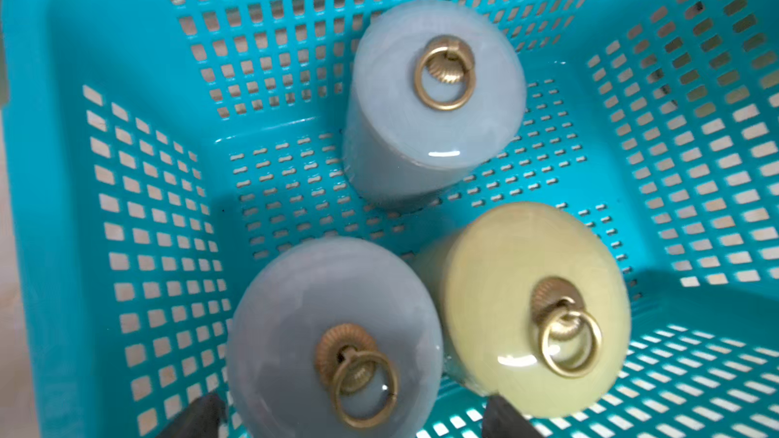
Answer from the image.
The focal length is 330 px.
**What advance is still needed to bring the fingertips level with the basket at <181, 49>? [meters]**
0.119 m

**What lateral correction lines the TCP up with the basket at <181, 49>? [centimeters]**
8.1 cm to the left

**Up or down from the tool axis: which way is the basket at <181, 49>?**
up

